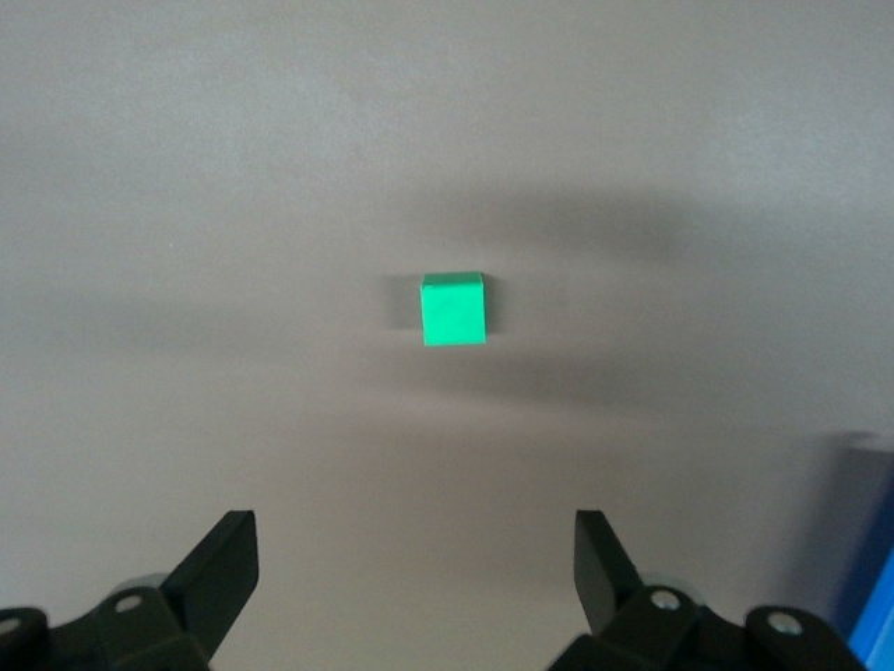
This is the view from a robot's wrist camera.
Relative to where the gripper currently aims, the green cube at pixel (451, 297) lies 1.1 centimetres to the right and 7.5 centimetres up.
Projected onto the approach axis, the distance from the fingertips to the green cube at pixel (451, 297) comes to 13.5 centimetres.
